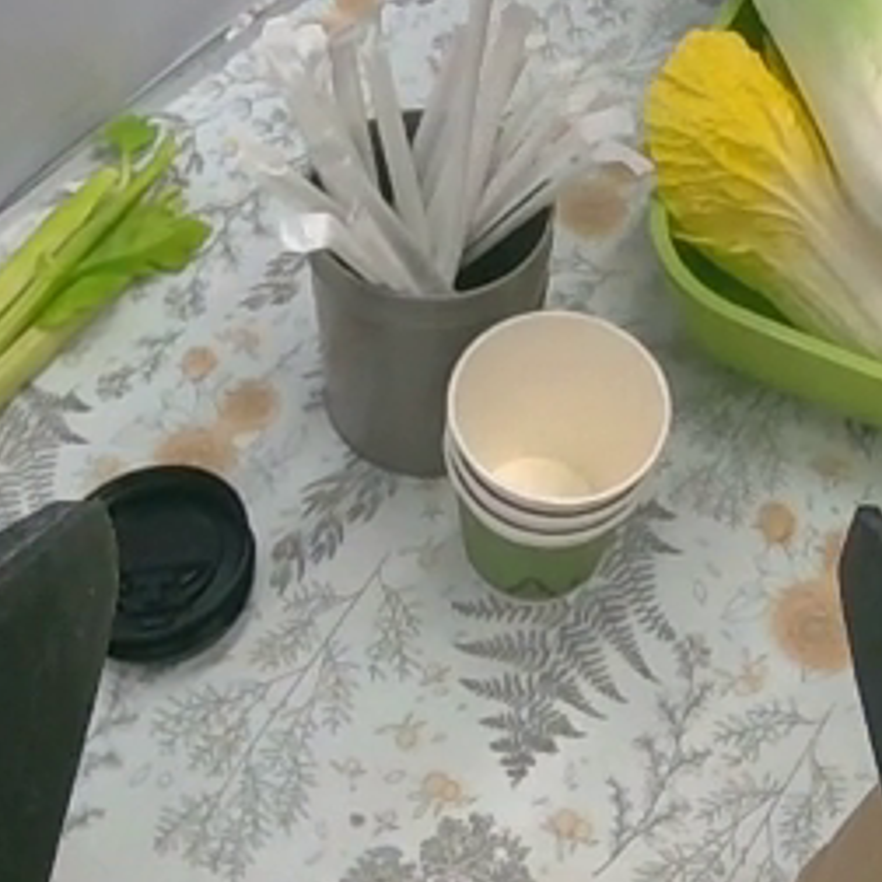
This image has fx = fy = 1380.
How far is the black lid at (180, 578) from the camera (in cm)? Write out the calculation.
Actual span ≈ 9.0 cm
Opposite edges: (170, 465), (187, 657)
Span in pixels = sqrt((187 - 170)^2 + (657 - 465)^2) = 193 px
Distance = focal length * actual span / span in pixels = 1380 * 9.0 / 193 = 64.4 cm
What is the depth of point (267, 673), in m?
0.631
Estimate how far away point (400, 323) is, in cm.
57.9
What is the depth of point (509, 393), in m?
0.564
